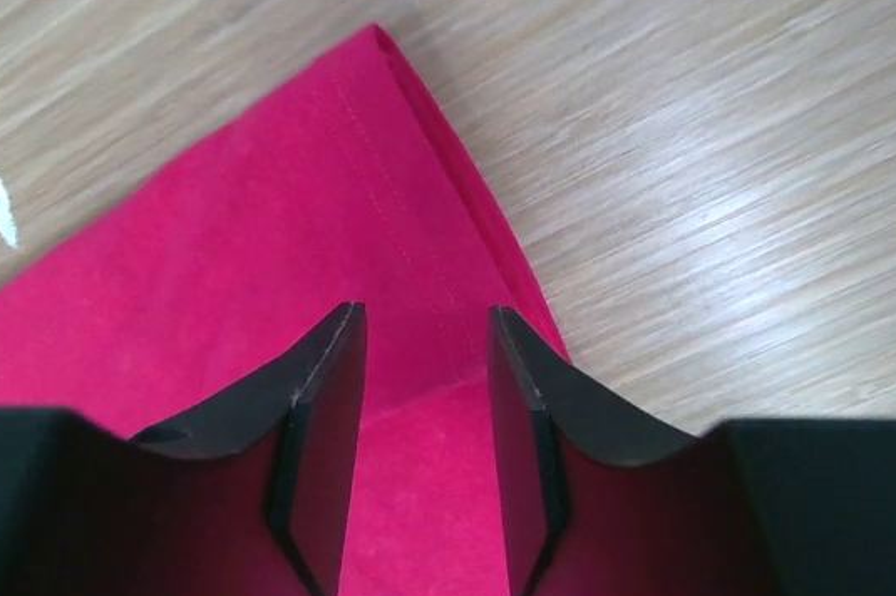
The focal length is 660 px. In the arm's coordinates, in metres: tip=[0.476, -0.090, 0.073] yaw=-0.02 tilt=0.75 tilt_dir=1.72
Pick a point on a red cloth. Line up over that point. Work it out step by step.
Red cloth: at (340, 193)
Spot straight below the gripper: (446, 287)
Error right in the image: about -0.031 m
Error up in the image: about 0.027 m
Image right, in the arm's axes = (cos(yaw), sin(yaw)) = (cos(-0.02), sin(-0.02)) = (1.000, -0.020)
Image up, in the arm's axes = (-sin(yaw), cos(yaw)) = (0.020, 1.000)
Move = error right * image right + error up * image up = -0.031 * (1.000, -0.020) + 0.027 * (0.020, 1.000) = (-0.030, 0.028) m
Target = tip + move = (0.476, -0.090) + (-0.030, 0.028) = (0.446, -0.062) m
Distance to move = sqrt((-0.030)^2 + 0.028^2) = 0.041 m
Already lined up (within 0.02 m)? 0.041 >= 0.02, so no
